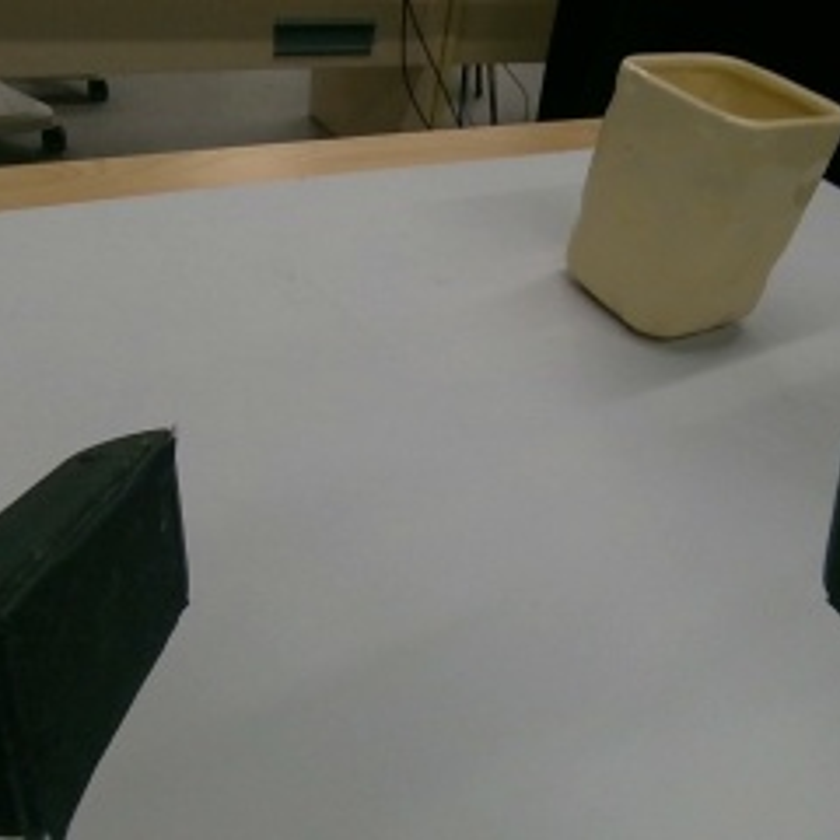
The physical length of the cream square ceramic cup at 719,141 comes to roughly 135mm.
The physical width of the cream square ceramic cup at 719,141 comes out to 95mm.
